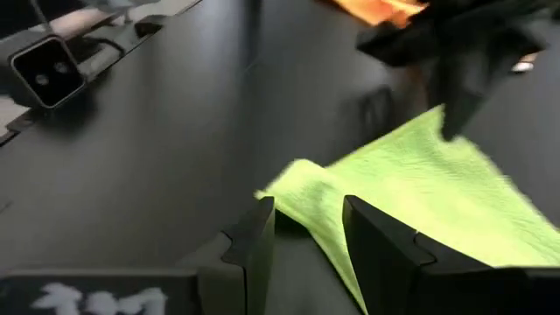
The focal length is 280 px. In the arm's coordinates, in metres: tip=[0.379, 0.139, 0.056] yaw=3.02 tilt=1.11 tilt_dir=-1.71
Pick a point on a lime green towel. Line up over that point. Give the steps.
Lime green towel: pixel (426, 178)
Where the gripper would land: (296, 269)
Offset right in the picture ≈ 0.090 m
Offset up in the picture ≈ 0.060 m
Picture right, in the arm's axes = (cos(yaw), sin(yaw)) = (cos(3.02), sin(3.02)) = (-0.993, 0.121)
Picture up, in the arm's axes = (-sin(yaw), cos(yaw)) = (-0.121, -0.993)
Move = offset right × picture right + offset up × picture up = 0.090 × (-0.993, 0.121) + 0.060 × (-0.121, -0.993) = (-0.097, -0.049) m
Goal = tip + move = (0.379, 0.139) + (-0.097, -0.049) = (0.282, 0.090) m
Distance to move = √((-0.097)² + (-0.049)²) = 0.109 m
Lined up before moving (within 0.02 m)? 0.109 ≥ 0.02, so no
